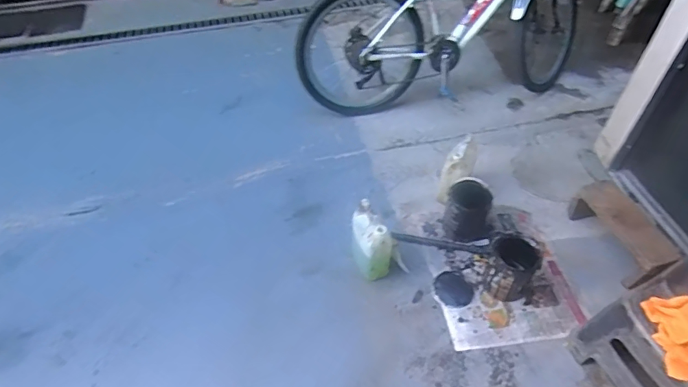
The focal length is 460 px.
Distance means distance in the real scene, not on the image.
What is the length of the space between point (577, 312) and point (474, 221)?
51.6 centimetres

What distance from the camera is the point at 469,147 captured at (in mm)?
1928

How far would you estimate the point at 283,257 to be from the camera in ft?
6.197

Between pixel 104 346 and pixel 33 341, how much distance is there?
239 millimetres

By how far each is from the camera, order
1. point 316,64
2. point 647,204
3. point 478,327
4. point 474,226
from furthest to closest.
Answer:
point 316,64 → point 647,204 → point 474,226 → point 478,327

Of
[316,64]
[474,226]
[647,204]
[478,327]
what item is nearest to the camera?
[478,327]

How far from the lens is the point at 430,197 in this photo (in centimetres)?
216.1

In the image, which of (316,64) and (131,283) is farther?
(316,64)

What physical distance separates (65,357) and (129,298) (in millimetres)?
275

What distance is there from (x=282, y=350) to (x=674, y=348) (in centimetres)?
119.1

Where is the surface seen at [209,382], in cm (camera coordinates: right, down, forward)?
(-45.3, 63.5, 154.8)

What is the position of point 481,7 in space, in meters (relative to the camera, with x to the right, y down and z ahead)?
(0.726, -0.983, 2.435)

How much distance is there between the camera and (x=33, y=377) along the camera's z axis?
5.103ft

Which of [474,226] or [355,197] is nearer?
[474,226]

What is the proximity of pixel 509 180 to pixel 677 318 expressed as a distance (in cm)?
103.6

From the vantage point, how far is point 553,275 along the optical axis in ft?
6.162

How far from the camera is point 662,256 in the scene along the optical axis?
5.603 feet

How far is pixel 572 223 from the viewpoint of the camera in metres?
2.045

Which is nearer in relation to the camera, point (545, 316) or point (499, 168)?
point (545, 316)

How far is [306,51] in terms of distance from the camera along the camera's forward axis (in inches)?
93.32

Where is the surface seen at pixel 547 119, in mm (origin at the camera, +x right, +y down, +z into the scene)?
(1135, -415, 2573)

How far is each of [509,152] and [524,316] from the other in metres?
0.978

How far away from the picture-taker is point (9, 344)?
1.601 m
